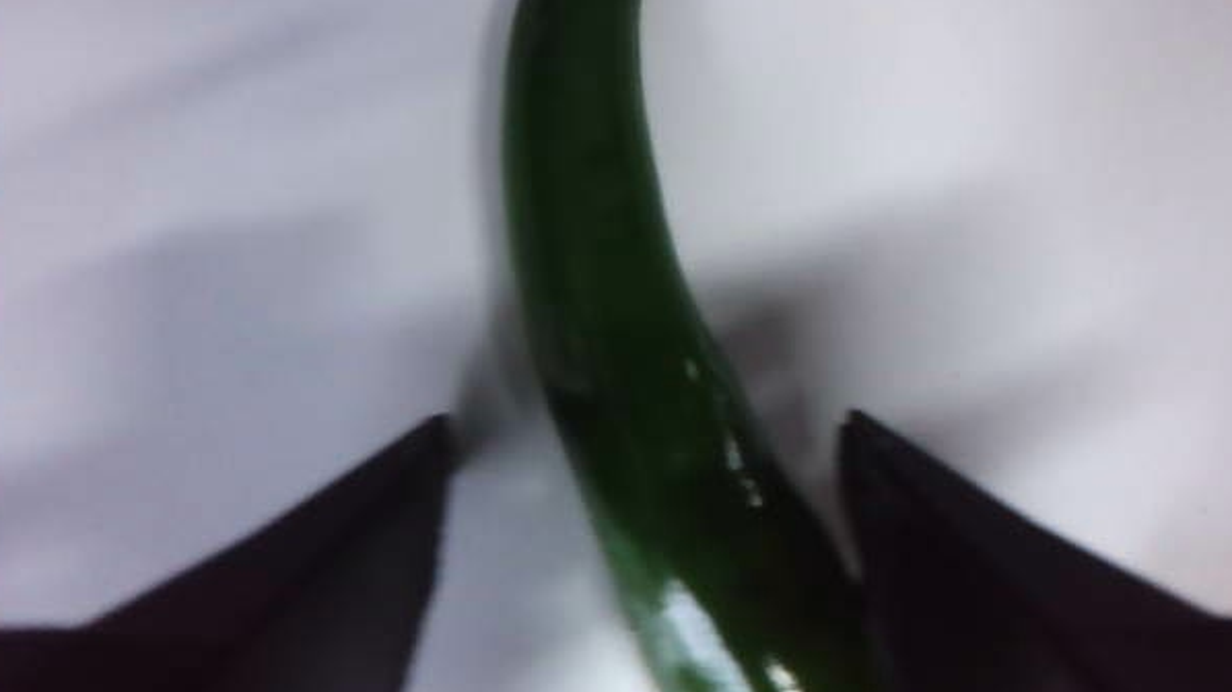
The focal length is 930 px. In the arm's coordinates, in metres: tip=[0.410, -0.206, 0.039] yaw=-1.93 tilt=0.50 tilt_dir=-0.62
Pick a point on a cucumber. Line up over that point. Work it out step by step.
Cucumber: pixel (641, 382)
Where the gripper would land: (645, 445)
Error right in the image ~ -0.003 m
Error up in the image ~ 0.010 m
Image right, in the arm's axes = (cos(yaw), sin(yaw)) = (cos(-1.93), sin(-1.93)) = (-0.352, -0.936)
Image up, in the arm's axes = (-sin(yaw), cos(yaw)) = (0.936, -0.352)
Move = error right * image right + error up * image up = -0.003 * (-0.352, -0.936) + 0.010 * (0.936, -0.352) = (0.010, -0.001) m
New position = tip + move = (0.410, -0.206) + (0.010, -0.001) = (0.420, -0.207) m
Distance to move = sqrt(0.010**2 + (-0.001)**2) = 0.010 m
Already lined up (within 0.02 m)? 0.010 < 0.02, so yes
